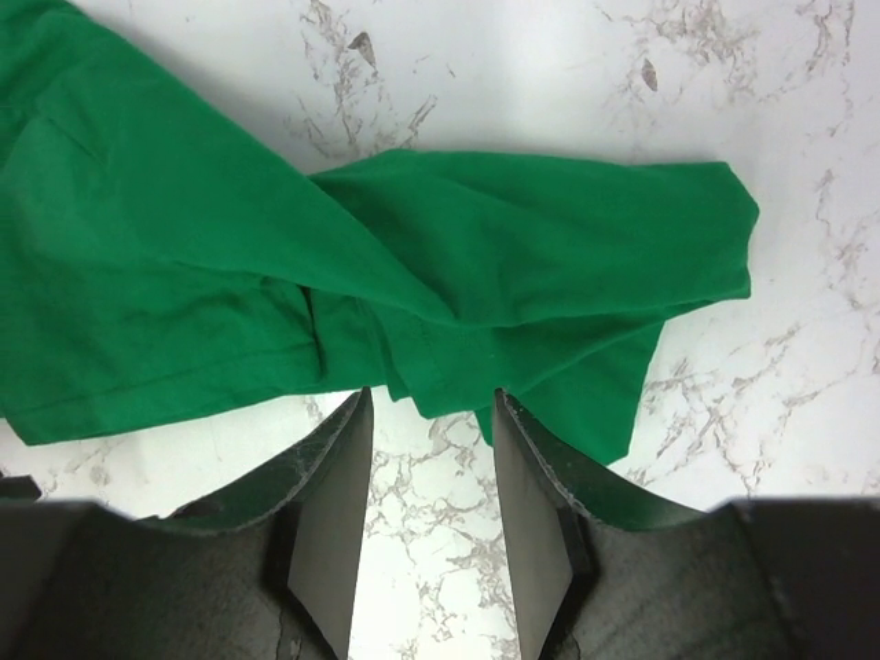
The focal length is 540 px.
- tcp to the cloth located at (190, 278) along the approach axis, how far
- ~0.112m.
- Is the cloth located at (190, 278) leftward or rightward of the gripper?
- Left.
